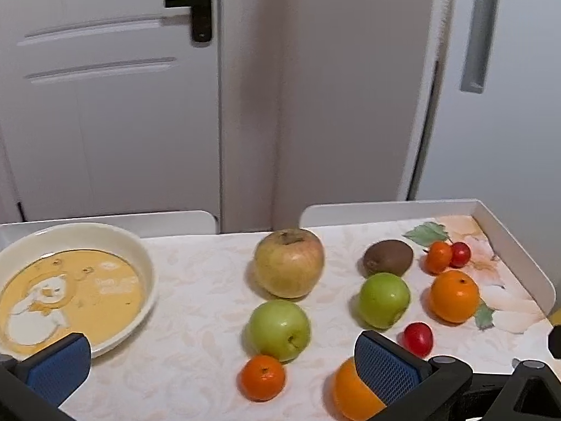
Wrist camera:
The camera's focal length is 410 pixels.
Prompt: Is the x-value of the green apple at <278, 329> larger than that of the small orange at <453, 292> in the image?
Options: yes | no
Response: no

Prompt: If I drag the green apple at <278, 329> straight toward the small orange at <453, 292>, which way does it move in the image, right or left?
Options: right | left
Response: right

